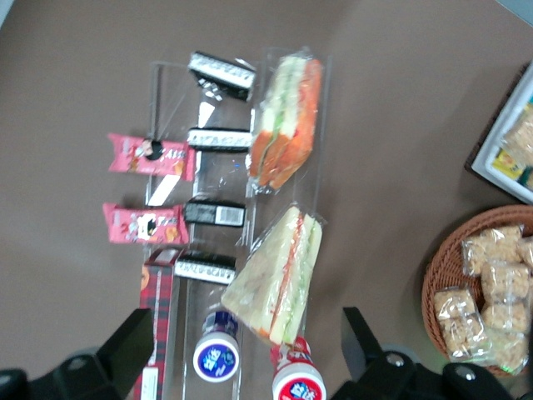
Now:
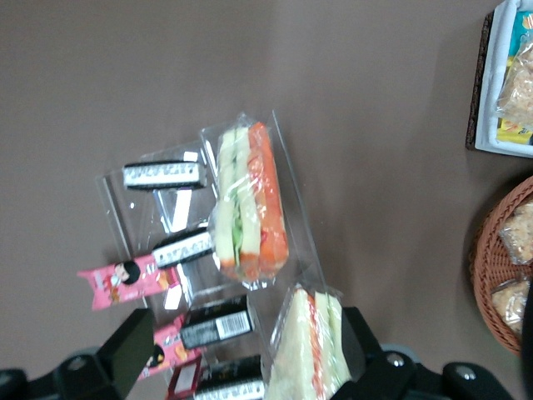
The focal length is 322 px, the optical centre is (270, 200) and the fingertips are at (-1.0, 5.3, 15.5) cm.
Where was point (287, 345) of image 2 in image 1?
[270, 242]
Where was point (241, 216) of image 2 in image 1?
[285, 111]
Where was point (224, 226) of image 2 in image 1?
[271, 111]
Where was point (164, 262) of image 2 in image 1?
[195, 142]
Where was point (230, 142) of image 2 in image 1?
[290, 62]
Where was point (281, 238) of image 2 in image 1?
[309, 139]
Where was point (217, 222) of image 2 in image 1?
[265, 108]
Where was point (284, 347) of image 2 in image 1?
[266, 244]
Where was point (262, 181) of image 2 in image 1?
[307, 97]
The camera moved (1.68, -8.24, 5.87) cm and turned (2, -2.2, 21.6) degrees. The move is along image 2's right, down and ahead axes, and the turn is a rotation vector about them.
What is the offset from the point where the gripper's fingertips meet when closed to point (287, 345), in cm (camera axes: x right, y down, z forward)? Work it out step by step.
Same point in image 1: (270, 242)
Lens distortion: small
Corrected for the turn = (270, 242) rotated by (-2, 2.2, -21.6) degrees = (300, 248)
Disparity in y = 248 − 345 = -97 px
Pixels from centre = 248 − 200 = 48 px
Depth = (focal length × move down − pixels from centre × move ahead) ÷ disparity = (322 × (-8.24) − 48 × 5.87) ÷ (-97) = (-2653.28 − 281.76) ÷ (-97) = -2935.04 ÷ (-97) = 30.3 cm
Right of the camera = (x − centre x) × depth ÷ focal length = (287 − 270) × 30.3 ÷ 322 = 1.6 cm
Down from the camera = (y − centre y) × depth ÷ focal length = (345 − 200) × 30.3 ÷ 322 = 13.6 cm
Offset = (right, down, depth) − fingertips = (1.6, 13.6, 30.3) − (-1.0, 5.3, 15.5) = (2.6, 8.3, 14.8) cm
If I closed now, would that point be between the fingertips? no
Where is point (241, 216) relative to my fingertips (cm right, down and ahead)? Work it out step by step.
Same point in image 1: (285, 111)
Lens distortion: small
Corrected for the turn = (285, 111) rotated by (-2, 2.2, -21.6) degrees = (265, 121)
Disparity in y = 121 − 216 = -95 px
Pixels from centre = 121 − 200 = -79 px
Depth = (focal length × move down − pixels from centre × move ahead) ÷ disparity = (322 × (-8.24) − (-79) × 5.87) ÷ (-95) = (-2653.28 − (-463.73)) ÷ (-95) = -2189.55 ÷ (-95) = 23.0 cm
Right of the camera = (x − centre x) × depth ÷ focal length = (241 − 270) × 23.0 ÷ 322 = -2.1 cm
Down from the camera = (y − centre y) × depth ÷ focal length = (216 − 200) × 23.0 ÷ 322 = 1.1 cm
Offset = (right, down, depth) − fingertips = (-2.1, 1.1, 23.0) − (-1.0, 5.3, 15.5) = (-1.1, -4.2, 7.5) cm
If I closed now, would that point be between the fingertips? no
